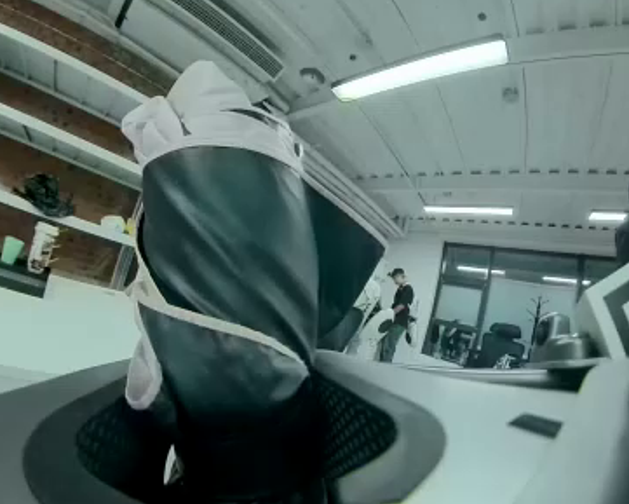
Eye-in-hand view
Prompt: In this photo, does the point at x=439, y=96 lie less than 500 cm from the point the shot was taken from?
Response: Yep.

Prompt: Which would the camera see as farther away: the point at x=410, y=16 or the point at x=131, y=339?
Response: point at x=410, y=16

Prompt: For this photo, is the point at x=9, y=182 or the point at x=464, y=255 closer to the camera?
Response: point at x=9, y=182

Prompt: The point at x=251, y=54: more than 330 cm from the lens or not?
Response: Nope.

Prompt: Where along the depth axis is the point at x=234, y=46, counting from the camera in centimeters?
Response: 153

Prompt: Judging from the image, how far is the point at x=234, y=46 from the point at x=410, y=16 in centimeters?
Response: 126

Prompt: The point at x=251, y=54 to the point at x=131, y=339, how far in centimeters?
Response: 202

